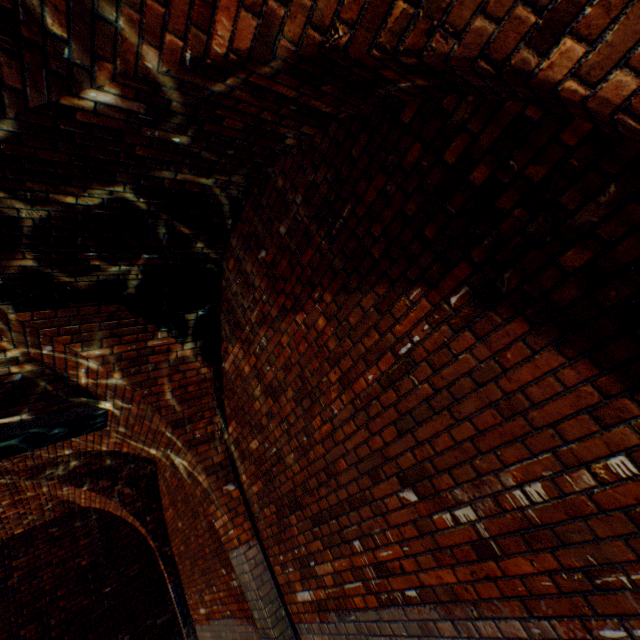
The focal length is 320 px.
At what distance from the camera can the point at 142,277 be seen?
10.0 feet

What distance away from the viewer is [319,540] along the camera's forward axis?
9.29ft

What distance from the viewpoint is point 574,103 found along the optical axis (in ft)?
3.40

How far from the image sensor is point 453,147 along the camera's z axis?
61.4 inches

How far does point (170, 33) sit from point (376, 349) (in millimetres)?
1892

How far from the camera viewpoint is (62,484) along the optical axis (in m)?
5.75

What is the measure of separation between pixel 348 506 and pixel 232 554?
90.7 inches

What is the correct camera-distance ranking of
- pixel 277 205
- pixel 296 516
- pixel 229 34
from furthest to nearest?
pixel 296 516 → pixel 277 205 → pixel 229 34

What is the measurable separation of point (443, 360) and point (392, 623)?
2038mm

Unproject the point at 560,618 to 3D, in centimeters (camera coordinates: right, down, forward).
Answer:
(111, 138, 148)

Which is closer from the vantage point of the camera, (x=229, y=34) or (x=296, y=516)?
(x=229, y=34)

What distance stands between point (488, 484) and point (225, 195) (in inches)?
110

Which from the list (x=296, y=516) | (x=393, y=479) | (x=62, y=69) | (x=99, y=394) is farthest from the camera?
(x=99, y=394)

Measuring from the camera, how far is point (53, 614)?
577cm

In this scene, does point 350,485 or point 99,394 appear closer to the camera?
point 350,485

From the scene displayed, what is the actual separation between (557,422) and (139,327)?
138 inches

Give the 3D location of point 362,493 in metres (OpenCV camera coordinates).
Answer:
(0.31, 1.27, 2.35)

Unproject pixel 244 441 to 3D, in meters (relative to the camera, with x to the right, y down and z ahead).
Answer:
(-0.87, 1.39, 3.67)

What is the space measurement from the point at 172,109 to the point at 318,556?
3567 millimetres

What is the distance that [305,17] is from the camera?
127cm

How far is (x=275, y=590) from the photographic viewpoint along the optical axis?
3.55 meters

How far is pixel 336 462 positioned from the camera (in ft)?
8.26

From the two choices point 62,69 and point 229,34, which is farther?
point 62,69
